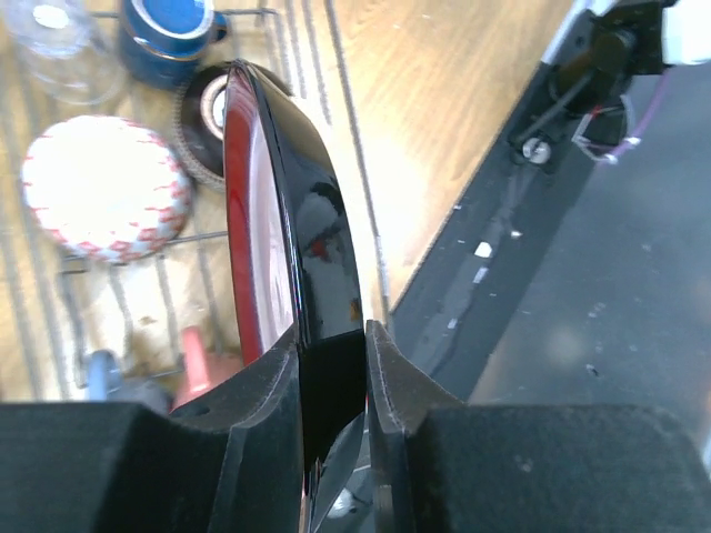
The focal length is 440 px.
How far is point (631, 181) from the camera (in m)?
0.54
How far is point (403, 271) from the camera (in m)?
0.45
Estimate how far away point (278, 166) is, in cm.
11.5
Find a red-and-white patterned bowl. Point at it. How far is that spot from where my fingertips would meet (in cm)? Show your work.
Where the fingertips would meet: at (339, 326), depth ≈ 14.9 cm
Red-and-white patterned bowl: at (104, 183), depth ≈ 30.2 cm
Forward = object depth − fingertip depth = 30.2 − 14.9 = 15.3 cm
Right of the fingertips ≈ -17.1 cm
Down from the fingertips ≈ -8.0 cm
Total distance = √(forward² + right² + down²) = √(15.3² + (-17.1)² + (-8.0)²) = 24.3 cm
